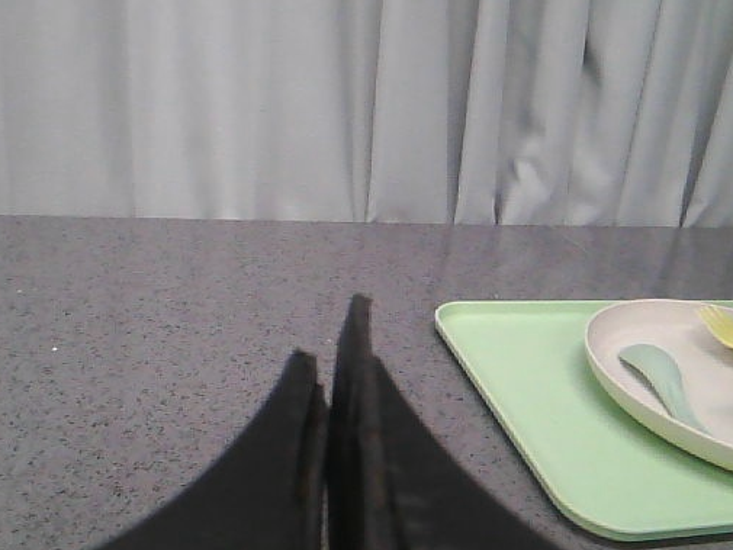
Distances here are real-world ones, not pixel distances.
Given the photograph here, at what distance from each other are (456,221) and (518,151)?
4.39 inches

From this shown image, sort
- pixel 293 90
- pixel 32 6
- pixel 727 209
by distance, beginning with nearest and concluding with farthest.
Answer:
pixel 32 6 → pixel 293 90 → pixel 727 209

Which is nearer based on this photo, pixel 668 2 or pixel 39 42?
pixel 39 42

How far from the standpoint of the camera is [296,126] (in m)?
0.764

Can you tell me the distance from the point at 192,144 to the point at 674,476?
545 mm

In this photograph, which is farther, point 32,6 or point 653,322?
point 32,6

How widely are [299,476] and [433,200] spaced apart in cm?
76.9

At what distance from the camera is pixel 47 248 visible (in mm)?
661

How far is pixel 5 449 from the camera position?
1.323 ft

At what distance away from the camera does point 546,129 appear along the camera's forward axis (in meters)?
0.837

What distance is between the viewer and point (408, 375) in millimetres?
522

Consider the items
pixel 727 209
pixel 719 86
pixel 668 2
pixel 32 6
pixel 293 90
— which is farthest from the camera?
pixel 727 209

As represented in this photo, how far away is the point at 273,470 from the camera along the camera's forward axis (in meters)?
0.081

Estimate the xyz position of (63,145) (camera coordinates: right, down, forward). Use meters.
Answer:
(-0.309, -0.131, 0.713)

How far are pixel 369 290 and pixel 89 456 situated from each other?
1.008ft

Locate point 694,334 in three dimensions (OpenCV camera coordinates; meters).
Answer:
(0.274, 0.049, 0.612)

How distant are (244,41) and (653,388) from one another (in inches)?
19.53

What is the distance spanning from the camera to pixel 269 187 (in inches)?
31.02

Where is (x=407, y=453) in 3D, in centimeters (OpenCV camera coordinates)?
(0.5, 2.1, 8.7)

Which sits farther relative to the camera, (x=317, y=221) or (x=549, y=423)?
(x=317, y=221)

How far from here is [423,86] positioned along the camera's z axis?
76.8 centimetres

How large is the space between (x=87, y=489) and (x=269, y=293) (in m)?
0.269

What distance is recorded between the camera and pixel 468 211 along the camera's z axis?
2.812ft
